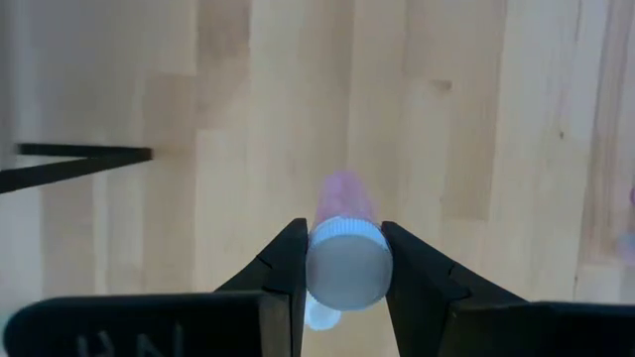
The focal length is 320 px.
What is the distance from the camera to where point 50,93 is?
0.29 m

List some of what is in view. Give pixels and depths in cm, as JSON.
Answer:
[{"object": "pink medicine bottle", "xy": [343, 198], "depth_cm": 11.0}]

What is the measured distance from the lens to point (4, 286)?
0.30 meters

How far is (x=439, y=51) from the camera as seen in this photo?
295mm

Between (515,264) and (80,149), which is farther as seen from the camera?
(515,264)

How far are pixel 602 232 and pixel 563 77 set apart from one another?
15.8 centimetres

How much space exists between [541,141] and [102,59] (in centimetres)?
41.6

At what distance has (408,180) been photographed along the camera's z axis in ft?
1.00

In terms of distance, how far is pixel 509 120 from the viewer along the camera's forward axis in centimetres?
30.3

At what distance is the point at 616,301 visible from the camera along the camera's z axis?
0.32 m

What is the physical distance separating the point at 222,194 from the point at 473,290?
26.9 cm

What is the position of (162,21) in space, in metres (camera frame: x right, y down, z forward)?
(-0.142, -0.144, 0.286)

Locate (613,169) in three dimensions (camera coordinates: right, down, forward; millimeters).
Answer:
(287, -12, 310)

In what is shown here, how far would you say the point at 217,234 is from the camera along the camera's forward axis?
0.997 ft

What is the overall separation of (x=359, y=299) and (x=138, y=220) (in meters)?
0.28

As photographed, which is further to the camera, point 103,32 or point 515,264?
point 515,264

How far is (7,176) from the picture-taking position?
155 millimetres
